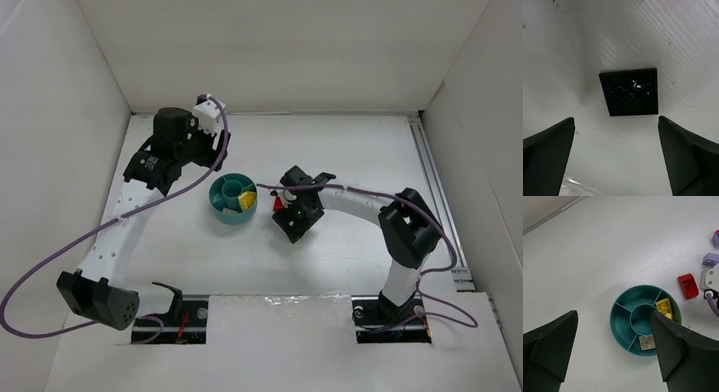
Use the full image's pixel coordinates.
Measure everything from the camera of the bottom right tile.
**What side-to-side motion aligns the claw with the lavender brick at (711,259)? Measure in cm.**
23.9 cm right.

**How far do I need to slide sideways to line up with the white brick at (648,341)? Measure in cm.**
7.2 cm right.

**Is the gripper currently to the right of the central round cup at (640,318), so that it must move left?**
No.

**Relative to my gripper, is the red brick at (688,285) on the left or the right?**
Right.

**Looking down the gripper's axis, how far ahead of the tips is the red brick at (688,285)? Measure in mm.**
~199 mm.

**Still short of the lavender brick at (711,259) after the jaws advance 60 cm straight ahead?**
No.

